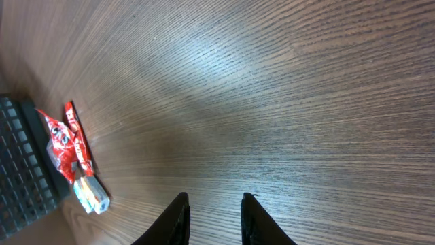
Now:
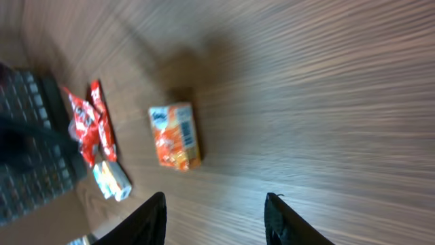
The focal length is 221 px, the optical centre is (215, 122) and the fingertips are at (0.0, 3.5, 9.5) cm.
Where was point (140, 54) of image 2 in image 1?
[102, 75]
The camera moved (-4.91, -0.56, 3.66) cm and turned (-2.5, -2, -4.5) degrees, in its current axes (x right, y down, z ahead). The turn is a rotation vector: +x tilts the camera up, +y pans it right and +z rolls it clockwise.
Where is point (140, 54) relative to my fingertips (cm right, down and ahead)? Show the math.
Match in image 1: (102, 75)
Lens distortion: small
Without the rotation = (102, 75) rotated by (2.5, 2, 4.5) degrees = (115, 57)
Parallax in x = 115 - 140 = -25 px
Pixels from centre = 115 - 215 = -100 px
Depth = (focal length * move right - pixels from centre * move ahead) / parallax = (221 * (-4.91) - (-100) * 3.66) / (-25) = (-1085.11 - (-366)) / (-25) = -719.11 / (-25) = 28.8 cm
Right of the camera = (x - centre x) * depth / focal length = (140 - 215) * 28.8 / 221 = -9.8 cm
Down from the camera = (y - centre y) * depth / focal length = (54 - 122) * 28.8 / 221 = -8.9 cm
From the fingertips = (right, down, depth) - fingertips = (-9.8, -8.9, 28.8) - (0.0, 3.5, 9.5) = (-9.8, -12.4, 19.3) cm
Between the fingers? no
